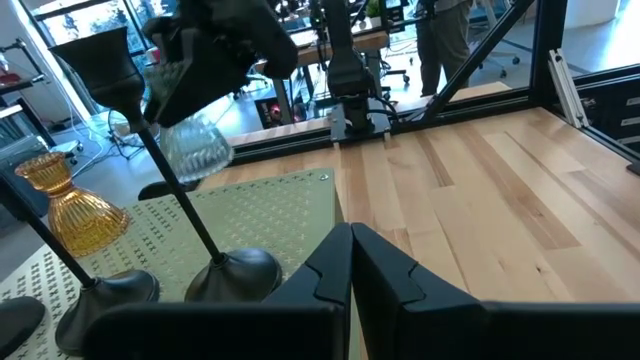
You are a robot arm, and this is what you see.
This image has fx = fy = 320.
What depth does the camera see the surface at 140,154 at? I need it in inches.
137.5
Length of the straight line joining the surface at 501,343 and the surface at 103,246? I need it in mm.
377
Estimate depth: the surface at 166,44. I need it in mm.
280
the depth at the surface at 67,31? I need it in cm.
397.7
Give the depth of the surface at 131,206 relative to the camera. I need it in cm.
38.2
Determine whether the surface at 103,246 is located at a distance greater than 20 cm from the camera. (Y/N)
Y.
